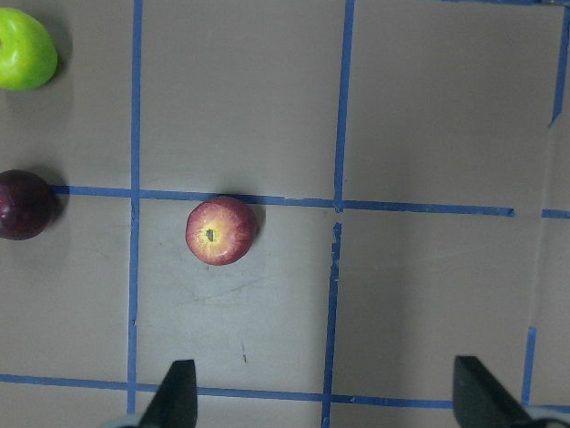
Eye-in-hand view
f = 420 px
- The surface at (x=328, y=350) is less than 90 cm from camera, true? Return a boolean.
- true
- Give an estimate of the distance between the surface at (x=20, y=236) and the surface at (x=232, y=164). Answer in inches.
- 9.5 in
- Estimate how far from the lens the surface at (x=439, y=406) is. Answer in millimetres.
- 510 mm
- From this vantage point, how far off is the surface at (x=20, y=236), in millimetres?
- 459 mm
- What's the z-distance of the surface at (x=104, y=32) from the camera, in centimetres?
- 48.5 cm
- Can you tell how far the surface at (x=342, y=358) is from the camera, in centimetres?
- 50.9 cm
